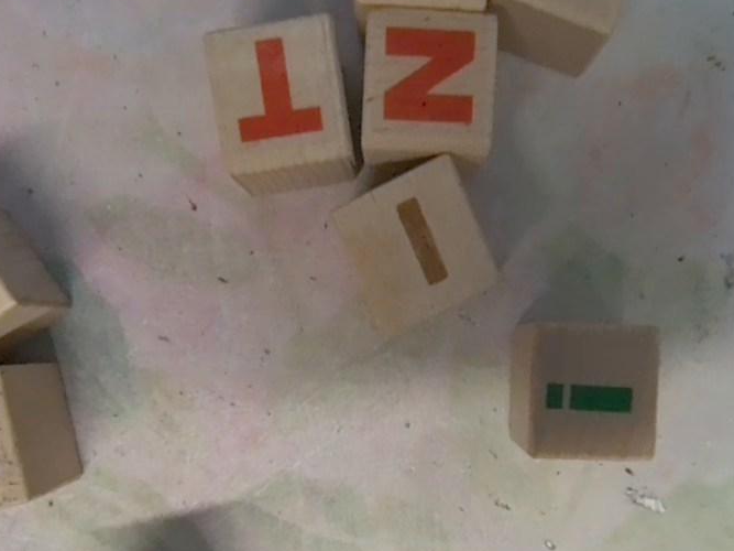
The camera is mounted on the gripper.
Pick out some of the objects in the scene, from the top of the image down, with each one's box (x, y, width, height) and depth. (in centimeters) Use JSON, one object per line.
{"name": "wooden letter block", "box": [361, 9, 136, 162], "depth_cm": 16.7}
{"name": "wooden letter block", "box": [204, 13, 155, 182], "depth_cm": 16.7}
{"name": "wooden letter block", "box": [332, 156, 165, 181], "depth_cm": 16.9}
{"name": "wooden letter block", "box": [510, 323, 149, 138], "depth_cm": 17.2}

